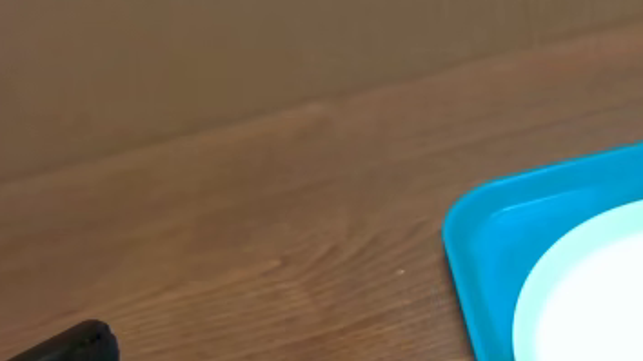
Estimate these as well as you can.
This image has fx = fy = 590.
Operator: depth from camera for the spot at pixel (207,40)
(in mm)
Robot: About 602 millimeters.
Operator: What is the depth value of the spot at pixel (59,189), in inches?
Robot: About 24.6 inches.
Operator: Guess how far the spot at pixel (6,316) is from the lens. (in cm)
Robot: About 46.1 centimeters.
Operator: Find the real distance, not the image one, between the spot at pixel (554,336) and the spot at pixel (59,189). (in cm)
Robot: About 51.2 centimeters.
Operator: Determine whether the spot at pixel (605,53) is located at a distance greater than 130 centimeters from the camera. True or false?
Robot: False.
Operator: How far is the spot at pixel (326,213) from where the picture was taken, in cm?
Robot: About 44.3 centimeters.
